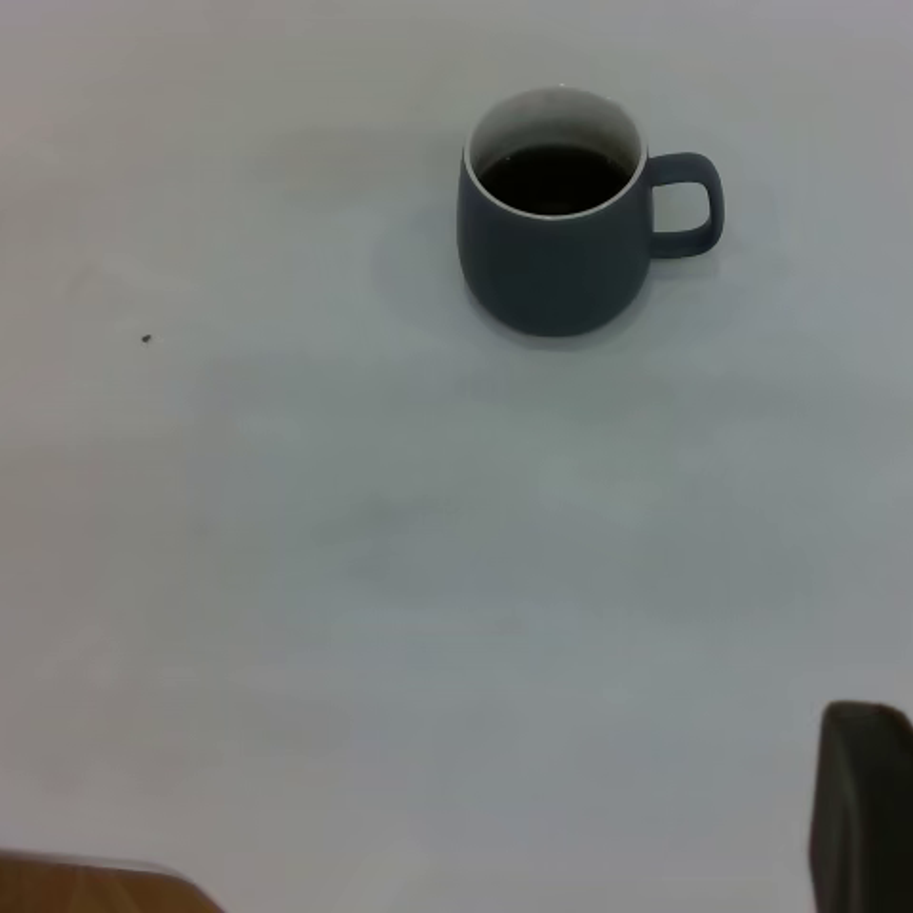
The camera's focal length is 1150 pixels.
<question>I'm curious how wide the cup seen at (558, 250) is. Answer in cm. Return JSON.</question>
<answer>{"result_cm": 10.6}</answer>
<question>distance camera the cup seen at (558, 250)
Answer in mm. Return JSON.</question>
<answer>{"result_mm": 516}</answer>
